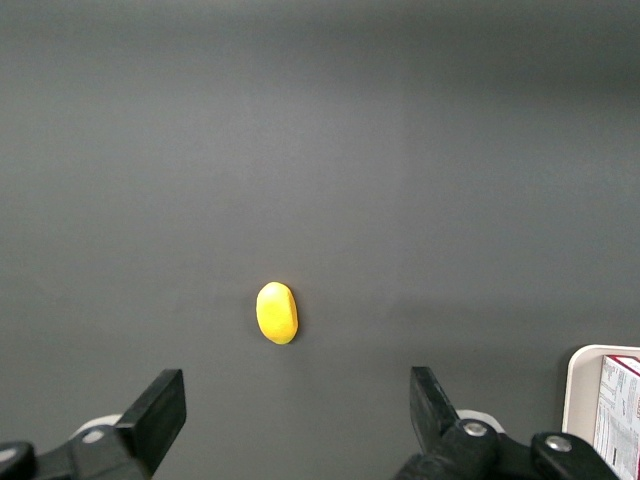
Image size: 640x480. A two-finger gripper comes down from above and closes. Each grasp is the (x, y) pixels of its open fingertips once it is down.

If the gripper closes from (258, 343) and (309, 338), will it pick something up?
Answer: No

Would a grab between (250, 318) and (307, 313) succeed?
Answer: Yes

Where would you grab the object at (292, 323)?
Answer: [[253, 314], [303, 308]]

